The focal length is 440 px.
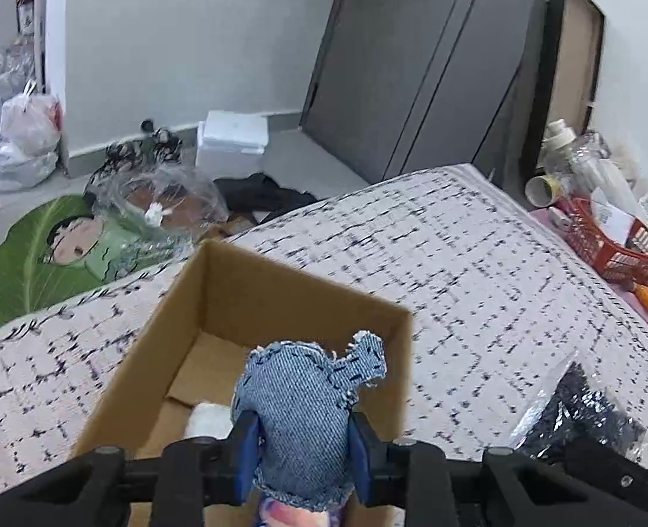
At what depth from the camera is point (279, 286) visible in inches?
11.76

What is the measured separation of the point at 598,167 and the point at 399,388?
71.5cm

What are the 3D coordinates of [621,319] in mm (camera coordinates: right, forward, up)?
(416, 510, -64)

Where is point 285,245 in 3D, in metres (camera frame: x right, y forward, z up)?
(-0.037, 0.431, 0.018)

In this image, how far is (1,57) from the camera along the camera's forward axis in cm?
96.9

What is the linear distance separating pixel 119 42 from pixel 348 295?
107.9cm

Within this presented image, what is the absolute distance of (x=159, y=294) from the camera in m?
0.35

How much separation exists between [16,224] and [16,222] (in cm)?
1.5

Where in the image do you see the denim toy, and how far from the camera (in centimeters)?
(304, 414), 13.3 centimeters

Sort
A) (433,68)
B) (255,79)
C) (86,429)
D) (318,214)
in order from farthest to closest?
(255,79), (433,68), (318,214), (86,429)

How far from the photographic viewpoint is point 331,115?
1.56m

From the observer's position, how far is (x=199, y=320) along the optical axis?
324 millimetres

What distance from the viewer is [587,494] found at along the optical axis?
2.63 inches

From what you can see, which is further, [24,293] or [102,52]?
[102,52]

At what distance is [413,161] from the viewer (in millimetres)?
1371

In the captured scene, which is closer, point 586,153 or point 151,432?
point 151,432

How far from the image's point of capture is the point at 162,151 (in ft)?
3.74

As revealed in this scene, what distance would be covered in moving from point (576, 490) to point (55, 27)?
1306mm

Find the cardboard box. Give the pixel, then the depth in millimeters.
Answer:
(250, 307), 313 millimeters
